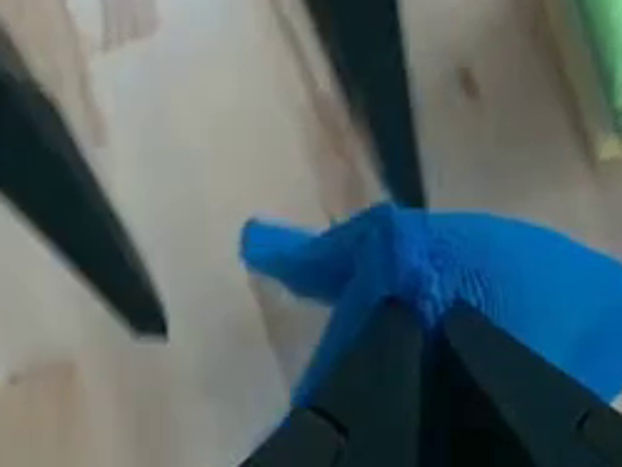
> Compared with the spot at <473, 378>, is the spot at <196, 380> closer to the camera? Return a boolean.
false
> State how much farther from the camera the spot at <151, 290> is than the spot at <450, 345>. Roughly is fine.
5cm
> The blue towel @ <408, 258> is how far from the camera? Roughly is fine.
11cm
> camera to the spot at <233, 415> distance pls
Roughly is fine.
37cm
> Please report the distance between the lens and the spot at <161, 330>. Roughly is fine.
14cm
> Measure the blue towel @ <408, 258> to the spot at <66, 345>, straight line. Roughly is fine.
31cm
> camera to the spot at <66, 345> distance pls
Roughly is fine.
38cm
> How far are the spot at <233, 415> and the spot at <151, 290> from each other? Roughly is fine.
24cm
